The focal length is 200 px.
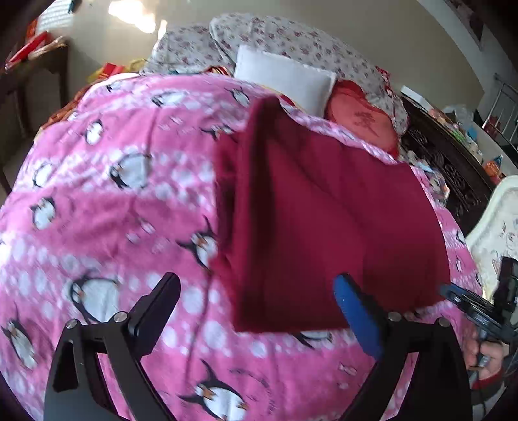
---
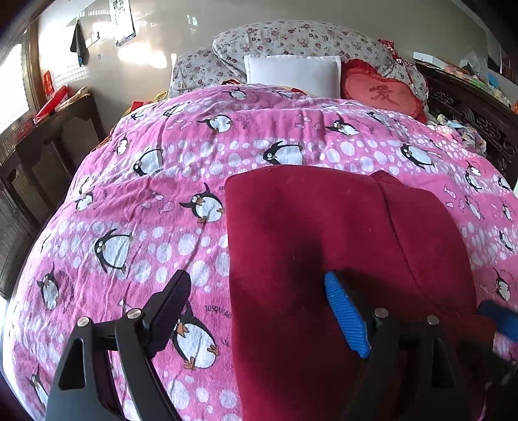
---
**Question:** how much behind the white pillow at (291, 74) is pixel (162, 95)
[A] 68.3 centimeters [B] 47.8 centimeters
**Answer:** B

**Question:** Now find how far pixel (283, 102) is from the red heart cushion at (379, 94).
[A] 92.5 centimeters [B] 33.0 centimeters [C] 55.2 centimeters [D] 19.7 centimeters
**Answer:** C

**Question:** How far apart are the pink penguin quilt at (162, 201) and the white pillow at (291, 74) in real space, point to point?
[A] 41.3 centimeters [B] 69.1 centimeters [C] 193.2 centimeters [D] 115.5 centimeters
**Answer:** B

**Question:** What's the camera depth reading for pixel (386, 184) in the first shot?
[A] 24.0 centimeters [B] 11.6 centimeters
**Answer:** A

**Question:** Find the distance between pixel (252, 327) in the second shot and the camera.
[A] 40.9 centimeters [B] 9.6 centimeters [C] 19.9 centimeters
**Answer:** B

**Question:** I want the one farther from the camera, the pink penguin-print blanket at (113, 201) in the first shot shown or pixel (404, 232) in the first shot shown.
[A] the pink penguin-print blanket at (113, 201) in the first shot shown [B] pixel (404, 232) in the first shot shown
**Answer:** B

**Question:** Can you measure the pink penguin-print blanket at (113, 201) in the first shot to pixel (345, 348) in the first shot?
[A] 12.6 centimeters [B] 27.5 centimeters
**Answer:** B

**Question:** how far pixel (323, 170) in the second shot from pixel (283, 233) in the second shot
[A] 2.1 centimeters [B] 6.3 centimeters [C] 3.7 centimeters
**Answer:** B

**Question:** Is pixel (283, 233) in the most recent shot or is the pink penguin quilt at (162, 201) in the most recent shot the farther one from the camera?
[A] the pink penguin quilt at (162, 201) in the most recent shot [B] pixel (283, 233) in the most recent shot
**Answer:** A

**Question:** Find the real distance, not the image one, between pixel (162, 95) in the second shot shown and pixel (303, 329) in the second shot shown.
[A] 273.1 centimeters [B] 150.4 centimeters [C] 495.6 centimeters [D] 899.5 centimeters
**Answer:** B

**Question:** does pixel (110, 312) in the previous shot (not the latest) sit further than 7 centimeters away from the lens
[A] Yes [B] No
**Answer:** A

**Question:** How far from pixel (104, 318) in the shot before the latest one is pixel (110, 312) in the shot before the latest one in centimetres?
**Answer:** 0.8 centimeters

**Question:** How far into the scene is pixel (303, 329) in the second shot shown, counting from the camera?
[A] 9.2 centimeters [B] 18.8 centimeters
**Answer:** A

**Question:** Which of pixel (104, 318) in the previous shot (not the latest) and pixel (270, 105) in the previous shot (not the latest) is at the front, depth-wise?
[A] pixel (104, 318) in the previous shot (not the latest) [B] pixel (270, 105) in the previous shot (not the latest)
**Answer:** A

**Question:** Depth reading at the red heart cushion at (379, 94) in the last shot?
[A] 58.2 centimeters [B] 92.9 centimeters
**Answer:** A

